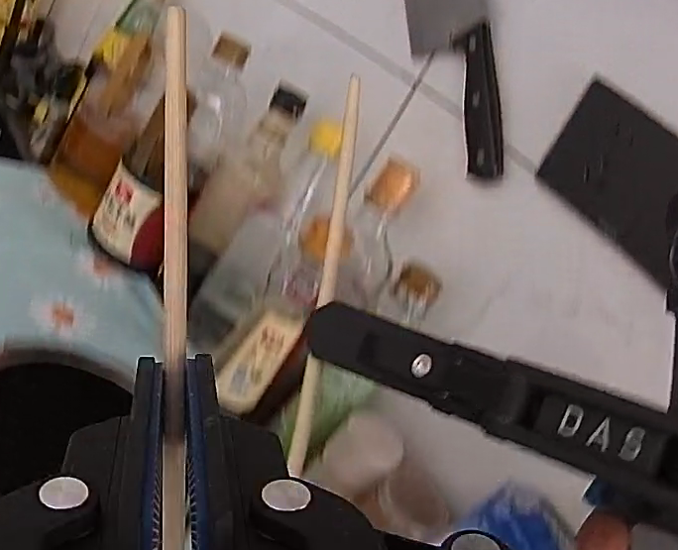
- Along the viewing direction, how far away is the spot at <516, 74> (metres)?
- Depth: 0.451 m.
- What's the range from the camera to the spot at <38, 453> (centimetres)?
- 24.7 cm from the camera.
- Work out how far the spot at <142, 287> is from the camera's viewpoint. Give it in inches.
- About 23.6 in from the camera.
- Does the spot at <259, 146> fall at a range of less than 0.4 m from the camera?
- no
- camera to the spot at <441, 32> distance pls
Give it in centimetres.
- I'd say 48.1 cm.
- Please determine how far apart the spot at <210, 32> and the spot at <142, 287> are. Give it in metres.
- Just about 0.318 m.
